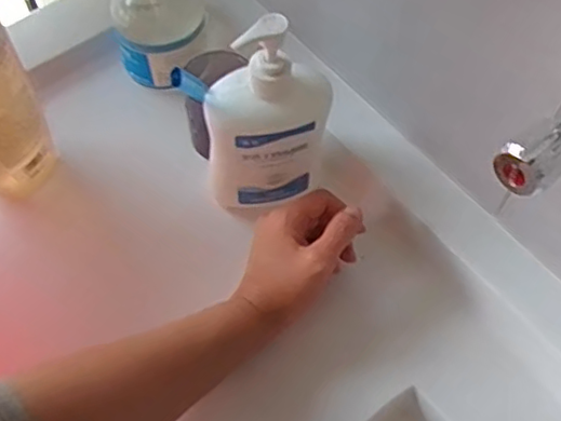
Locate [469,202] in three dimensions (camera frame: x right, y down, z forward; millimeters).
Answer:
(146, -6, 516)

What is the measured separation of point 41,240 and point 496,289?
409 mm

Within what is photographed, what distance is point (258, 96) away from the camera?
0.463 meters

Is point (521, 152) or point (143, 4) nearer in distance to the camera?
point (521, 152)

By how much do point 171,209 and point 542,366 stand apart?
15.30 inches

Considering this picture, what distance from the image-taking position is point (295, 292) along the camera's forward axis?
47.0cm

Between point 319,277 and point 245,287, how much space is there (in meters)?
0.059

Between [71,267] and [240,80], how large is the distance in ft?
0.973

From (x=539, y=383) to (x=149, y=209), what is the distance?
40.1 centimetres

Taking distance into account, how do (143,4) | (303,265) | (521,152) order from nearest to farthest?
(521,152)
(303,265)
(143,4)

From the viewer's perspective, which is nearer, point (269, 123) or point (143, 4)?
point (269, 123)

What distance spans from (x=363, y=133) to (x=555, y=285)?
21.2cm

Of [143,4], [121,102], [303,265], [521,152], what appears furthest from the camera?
[121,102]

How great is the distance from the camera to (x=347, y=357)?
20.07 inches

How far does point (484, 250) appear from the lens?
51.3 centimetres

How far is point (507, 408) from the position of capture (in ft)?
1.631

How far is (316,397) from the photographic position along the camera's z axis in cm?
49.6

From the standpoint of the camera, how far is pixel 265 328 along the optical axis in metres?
0.467

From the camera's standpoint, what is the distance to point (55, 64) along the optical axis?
647mm

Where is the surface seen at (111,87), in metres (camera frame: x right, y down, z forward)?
(-0.168, -0.122, 0.649)

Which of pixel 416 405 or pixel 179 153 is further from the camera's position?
pixel 179 153

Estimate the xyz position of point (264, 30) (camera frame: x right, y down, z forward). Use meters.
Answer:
(-0.011, -0.115, 0.421)

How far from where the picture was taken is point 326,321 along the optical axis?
1.709ft
